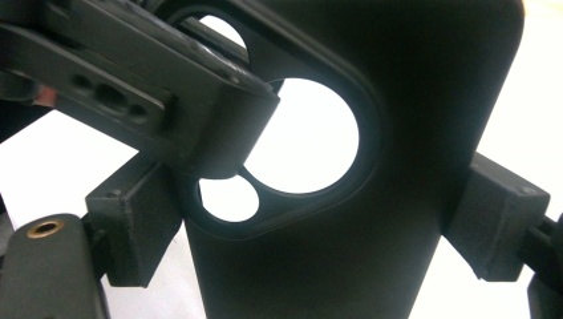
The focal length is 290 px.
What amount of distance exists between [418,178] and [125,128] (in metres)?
0.068

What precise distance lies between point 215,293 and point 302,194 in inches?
1.72

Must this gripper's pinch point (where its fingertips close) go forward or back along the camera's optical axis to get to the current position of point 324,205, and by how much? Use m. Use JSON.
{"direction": "back", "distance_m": 0.034}

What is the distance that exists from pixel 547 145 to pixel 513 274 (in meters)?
0.203

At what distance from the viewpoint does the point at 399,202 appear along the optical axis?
0.250 ft

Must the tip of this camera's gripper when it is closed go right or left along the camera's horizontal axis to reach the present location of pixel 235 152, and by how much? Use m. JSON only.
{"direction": "left", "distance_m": 0.018}

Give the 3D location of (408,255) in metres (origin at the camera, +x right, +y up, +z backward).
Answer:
(0.037, -0.028, -0.085)

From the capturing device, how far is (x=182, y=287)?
0.200 metres

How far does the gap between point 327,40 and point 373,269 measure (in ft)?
0.217

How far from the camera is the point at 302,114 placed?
27.7cm

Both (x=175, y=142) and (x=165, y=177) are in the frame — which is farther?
(x=165, y=177)

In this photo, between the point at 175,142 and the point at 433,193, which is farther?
the point at 433,193

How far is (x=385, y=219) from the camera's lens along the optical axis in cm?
7.9

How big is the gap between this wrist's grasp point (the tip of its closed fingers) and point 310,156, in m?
0.134

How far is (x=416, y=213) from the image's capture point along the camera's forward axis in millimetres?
77

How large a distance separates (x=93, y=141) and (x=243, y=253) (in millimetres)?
297

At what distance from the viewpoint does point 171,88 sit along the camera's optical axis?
50 mm

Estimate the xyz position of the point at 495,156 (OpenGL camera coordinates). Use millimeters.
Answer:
(161, 2, -215)

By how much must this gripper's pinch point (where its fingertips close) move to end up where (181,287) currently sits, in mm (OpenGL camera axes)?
(-78, -83, -88)

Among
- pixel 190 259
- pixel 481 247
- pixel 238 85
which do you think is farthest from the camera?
pixel 190 259

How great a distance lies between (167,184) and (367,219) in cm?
5.5

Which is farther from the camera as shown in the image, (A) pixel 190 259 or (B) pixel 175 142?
(A) pixel 190 259

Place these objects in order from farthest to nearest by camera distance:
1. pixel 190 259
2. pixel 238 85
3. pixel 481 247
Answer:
1. pixel 190 259
2. pixel 481 247
3. pixel 238 85

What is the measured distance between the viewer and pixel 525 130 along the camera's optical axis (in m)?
0.222

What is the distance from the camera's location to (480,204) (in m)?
0.072

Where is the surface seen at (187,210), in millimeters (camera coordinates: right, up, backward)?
(-26, -15, -81)

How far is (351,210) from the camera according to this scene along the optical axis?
0.078 meters
